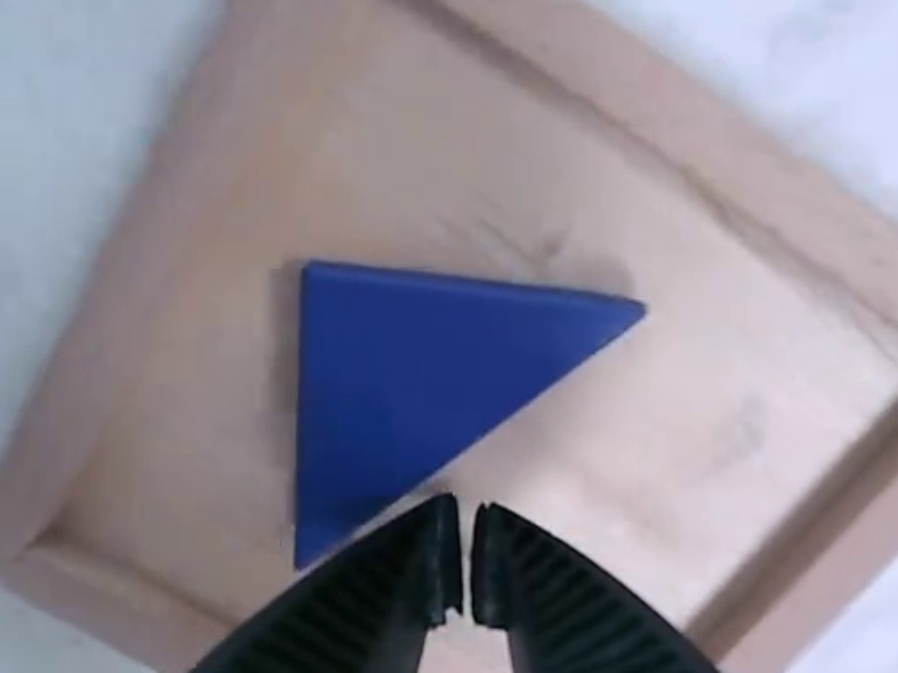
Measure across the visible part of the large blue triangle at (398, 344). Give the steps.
Physical size ~ 3.6 cm
Edges: (338, 264), (473, 444)
Size in the image = sqrt((473 - 338)**2 + (444 - 264)**2) = 225 px
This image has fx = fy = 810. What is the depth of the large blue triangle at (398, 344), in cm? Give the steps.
Distance = focal length * physical size / size in the image = 810 * 3.6 / 225 = 13.0 cm
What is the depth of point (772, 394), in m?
0.135
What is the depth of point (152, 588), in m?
0.152
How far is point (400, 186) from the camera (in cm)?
12.9
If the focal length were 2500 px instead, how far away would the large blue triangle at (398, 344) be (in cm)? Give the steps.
Distance = focal length * physical size / size in the image = 2500 * 3.6 / 225 = 40.0 cm
